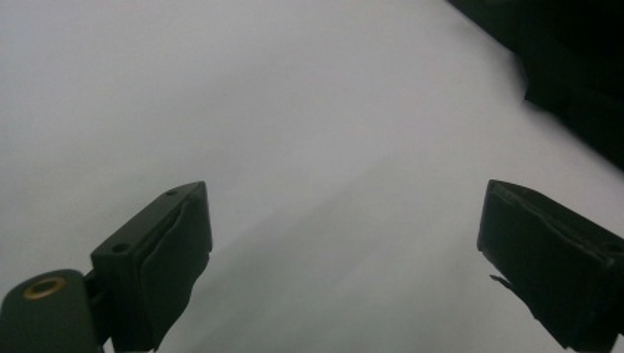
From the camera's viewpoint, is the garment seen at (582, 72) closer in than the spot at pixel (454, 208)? No
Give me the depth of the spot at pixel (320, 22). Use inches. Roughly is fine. Its depth is about 8 in.
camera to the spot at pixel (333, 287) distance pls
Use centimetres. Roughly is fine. 12 cm, roughly.
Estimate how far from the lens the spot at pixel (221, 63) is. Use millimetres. It's about 168 mm away.
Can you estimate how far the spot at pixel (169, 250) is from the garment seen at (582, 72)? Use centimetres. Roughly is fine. My estimate is 23 cm.
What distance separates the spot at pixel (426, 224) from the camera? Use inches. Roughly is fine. About 6 in from the camera.
